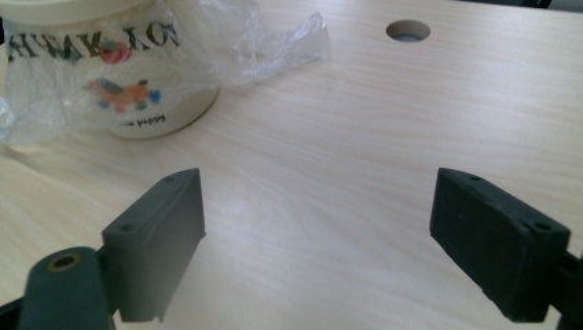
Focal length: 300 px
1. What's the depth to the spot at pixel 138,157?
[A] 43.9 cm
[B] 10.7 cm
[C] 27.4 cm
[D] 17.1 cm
[C] 27.4 cm
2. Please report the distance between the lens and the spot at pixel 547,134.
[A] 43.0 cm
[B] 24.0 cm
[B] 24.0 cm
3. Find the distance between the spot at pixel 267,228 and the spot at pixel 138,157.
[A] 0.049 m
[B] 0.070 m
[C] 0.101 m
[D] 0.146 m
[D] 0.146 m
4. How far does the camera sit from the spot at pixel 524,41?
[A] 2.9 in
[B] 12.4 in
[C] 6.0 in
[B] 12.4 in
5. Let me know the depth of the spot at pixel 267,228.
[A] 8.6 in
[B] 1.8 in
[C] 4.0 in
[A] 8.6 in
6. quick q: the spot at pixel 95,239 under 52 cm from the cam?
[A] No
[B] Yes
[B] Yes
